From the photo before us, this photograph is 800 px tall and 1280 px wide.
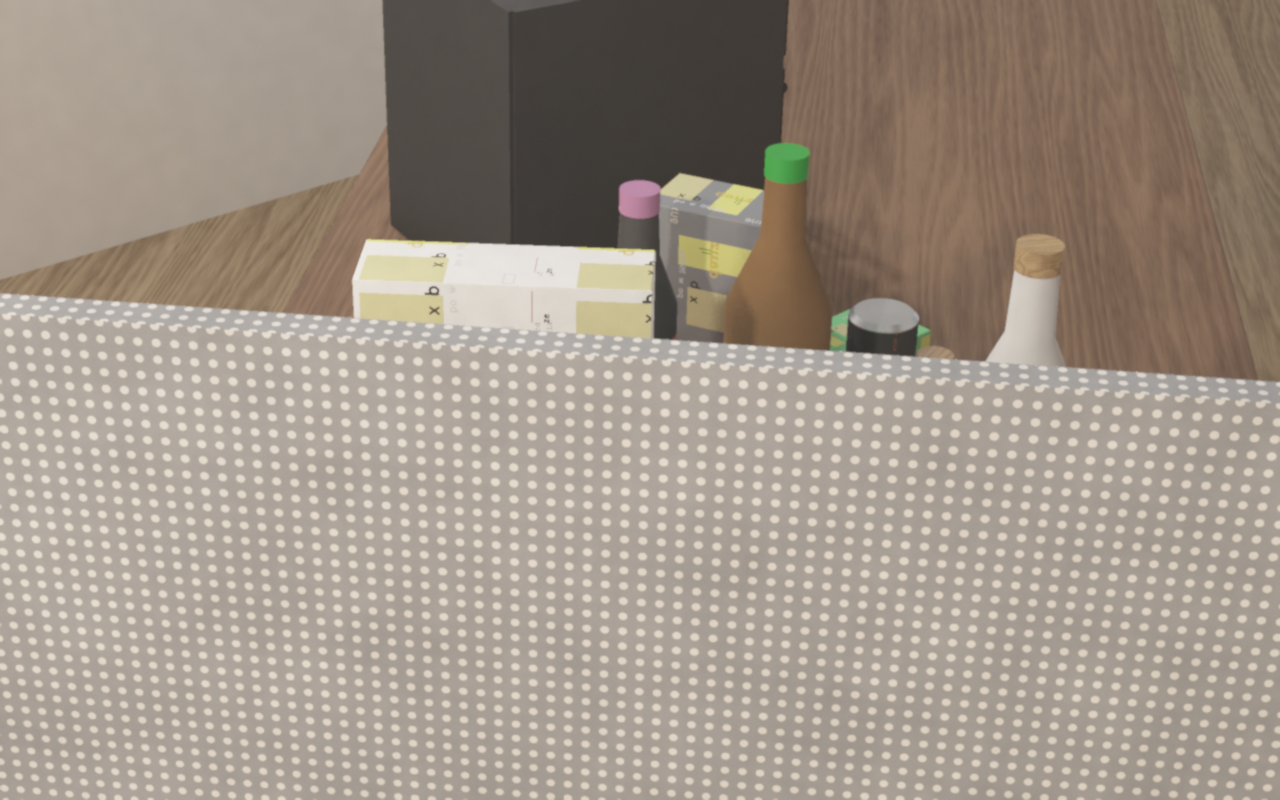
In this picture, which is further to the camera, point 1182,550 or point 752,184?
point 752,184

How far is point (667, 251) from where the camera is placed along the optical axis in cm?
177.8

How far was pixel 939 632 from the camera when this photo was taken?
105.1 centimetres

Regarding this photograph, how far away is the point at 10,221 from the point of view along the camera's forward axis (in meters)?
3.785

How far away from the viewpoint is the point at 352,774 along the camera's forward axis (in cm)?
113.1

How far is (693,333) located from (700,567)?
764 millimetres

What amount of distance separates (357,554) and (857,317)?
27.52 inches

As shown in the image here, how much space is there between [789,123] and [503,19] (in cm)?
60.7

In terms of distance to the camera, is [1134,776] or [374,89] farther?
[374,89]

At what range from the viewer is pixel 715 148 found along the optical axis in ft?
6.513

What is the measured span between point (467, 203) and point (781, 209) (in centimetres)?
50.3

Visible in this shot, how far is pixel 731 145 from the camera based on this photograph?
1993mm

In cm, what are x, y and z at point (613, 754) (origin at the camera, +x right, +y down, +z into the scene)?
(-1.3, 17.4, 110.7)

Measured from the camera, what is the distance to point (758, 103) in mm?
1989

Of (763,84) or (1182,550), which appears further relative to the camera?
(763,84)

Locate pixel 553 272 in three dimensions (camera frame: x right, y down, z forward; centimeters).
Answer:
(-5.4, -7.9, 139.9)

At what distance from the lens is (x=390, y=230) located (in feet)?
6.953

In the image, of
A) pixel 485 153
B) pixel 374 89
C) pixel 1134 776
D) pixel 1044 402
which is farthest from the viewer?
pixel 374 89

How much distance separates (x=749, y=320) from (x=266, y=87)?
2.620m

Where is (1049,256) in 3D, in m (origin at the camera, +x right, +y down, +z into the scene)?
(0.254, -0.089, 1.396)

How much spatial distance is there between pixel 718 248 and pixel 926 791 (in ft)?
2.403

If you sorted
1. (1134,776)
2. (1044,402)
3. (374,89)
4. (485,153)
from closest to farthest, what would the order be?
(1044,402), (1134,776), (485,153), (374,89)

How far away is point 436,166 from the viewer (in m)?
2.009
